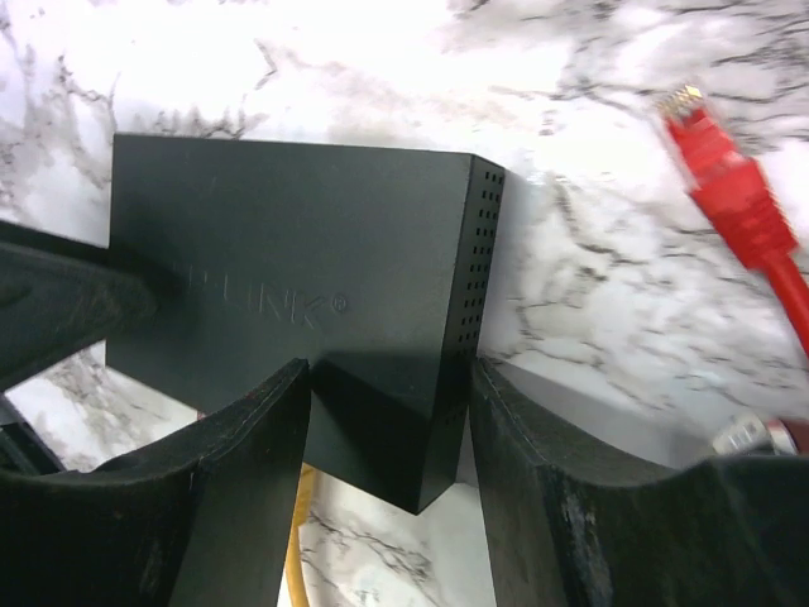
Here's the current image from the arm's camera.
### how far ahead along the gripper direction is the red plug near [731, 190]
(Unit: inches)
about 0.4 inches

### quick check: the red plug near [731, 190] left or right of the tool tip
right

